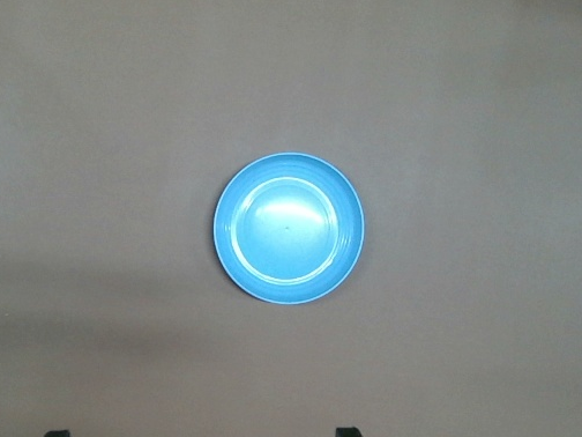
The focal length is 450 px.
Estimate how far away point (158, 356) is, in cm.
61.6
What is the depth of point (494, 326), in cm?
63.1
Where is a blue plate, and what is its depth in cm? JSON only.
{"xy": [290, 223], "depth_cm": 59.9}
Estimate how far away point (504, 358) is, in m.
0.64
